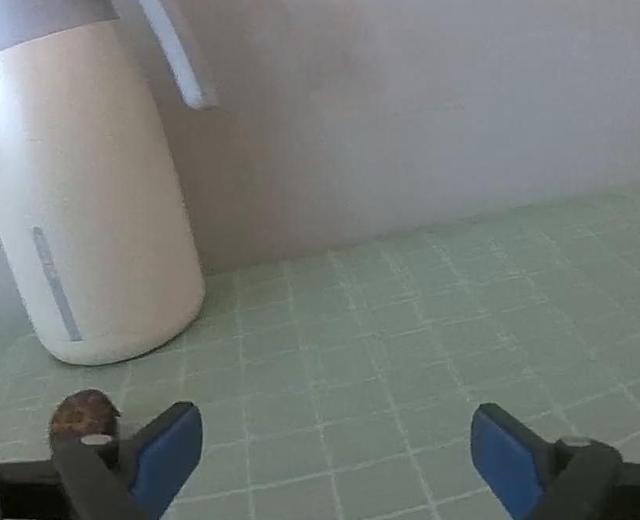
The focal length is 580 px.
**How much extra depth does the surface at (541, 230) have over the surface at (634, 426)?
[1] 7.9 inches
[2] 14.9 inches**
[1] 7.9 inches

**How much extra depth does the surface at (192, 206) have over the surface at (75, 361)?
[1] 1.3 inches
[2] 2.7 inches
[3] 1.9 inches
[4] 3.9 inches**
[4] 3.9 inches

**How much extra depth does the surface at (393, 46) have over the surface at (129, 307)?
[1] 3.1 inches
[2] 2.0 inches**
[1] 3.1 inches

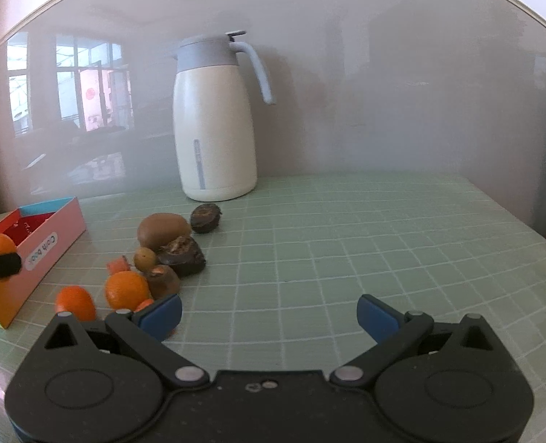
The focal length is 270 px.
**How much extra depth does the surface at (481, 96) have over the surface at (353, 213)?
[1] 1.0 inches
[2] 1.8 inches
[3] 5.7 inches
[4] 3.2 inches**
[4] 3.2 inches

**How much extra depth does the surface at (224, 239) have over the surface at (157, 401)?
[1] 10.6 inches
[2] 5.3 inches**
[1] 10.6 inches

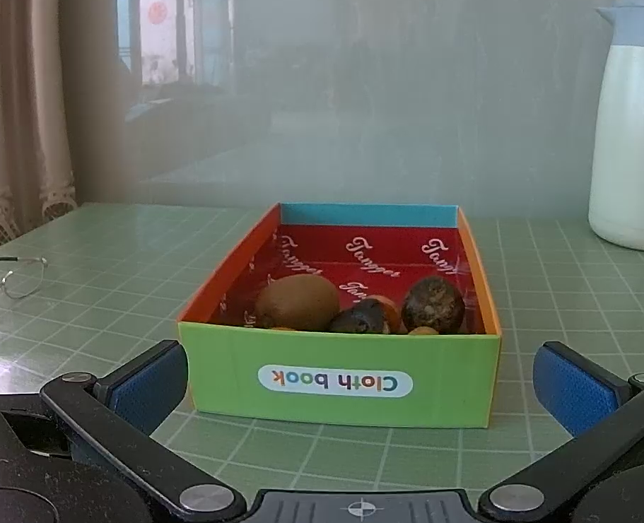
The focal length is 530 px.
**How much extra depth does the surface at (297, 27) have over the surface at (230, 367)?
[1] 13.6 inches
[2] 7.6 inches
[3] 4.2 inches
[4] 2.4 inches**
[1] 13.6 inches

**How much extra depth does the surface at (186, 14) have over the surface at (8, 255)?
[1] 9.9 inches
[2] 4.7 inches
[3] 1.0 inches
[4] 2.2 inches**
[2] 4.7 inches

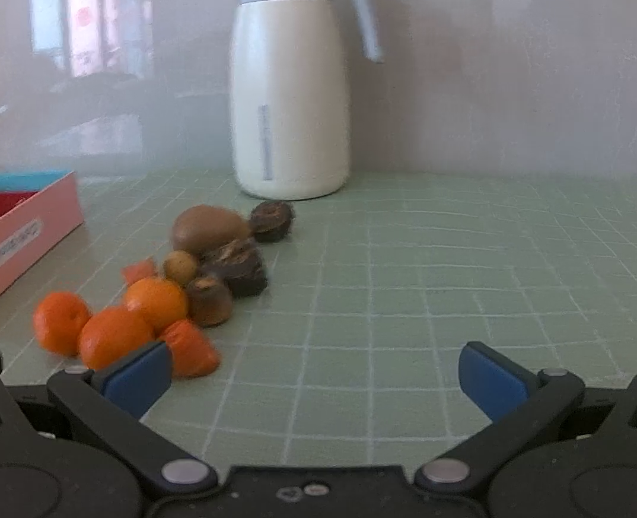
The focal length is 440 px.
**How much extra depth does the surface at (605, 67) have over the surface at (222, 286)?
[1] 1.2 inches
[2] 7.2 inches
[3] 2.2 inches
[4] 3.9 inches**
[2] 7.2 inches

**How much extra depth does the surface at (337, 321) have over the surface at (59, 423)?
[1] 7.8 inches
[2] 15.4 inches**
[1] 7.8 inches

